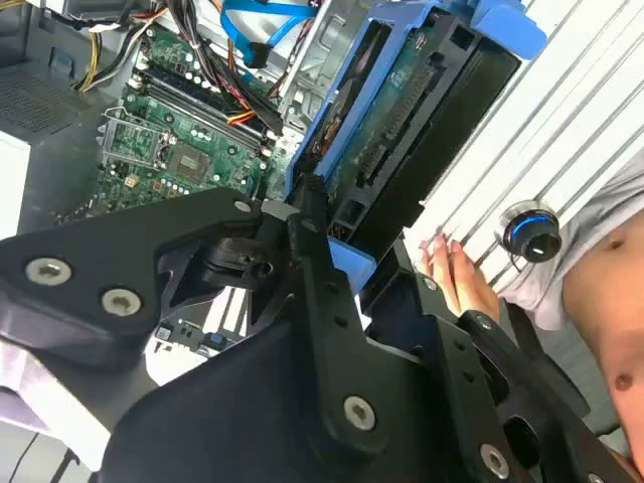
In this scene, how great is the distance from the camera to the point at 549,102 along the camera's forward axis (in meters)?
0.43

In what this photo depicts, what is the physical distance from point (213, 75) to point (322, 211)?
291 millimetres

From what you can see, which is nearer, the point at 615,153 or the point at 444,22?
the point at 444,22

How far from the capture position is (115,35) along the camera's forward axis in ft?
1.31

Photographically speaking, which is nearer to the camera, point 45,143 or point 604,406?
point 45,143

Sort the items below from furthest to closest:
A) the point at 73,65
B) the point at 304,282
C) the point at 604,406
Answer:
the point at 604,406, the point at 73,65, the point at 304,282

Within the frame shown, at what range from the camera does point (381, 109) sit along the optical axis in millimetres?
123

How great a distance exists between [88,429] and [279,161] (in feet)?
1.37

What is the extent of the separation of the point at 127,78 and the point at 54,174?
130mm

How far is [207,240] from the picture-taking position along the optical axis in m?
0.10

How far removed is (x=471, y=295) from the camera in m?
0.49

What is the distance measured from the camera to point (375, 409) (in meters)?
0.07

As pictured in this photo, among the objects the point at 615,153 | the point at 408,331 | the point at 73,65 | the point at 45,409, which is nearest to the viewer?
the point at 45,409

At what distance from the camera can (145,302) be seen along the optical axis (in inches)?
2.64

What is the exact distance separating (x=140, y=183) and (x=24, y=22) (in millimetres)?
188

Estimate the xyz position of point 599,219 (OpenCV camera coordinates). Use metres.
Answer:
(0.404, -0.029, 0.571)

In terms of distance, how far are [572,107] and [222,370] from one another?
0.50 m

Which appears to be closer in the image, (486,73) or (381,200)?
(486,73)

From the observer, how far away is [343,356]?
7.1 centimetres

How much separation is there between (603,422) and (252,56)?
2.65m

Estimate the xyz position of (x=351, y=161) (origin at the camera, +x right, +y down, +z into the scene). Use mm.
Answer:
(10, -26, 132)

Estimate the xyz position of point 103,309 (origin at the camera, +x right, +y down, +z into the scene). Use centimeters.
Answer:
(-3.4, 1.1, 6.2)

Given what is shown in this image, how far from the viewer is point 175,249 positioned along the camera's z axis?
8.6 cm
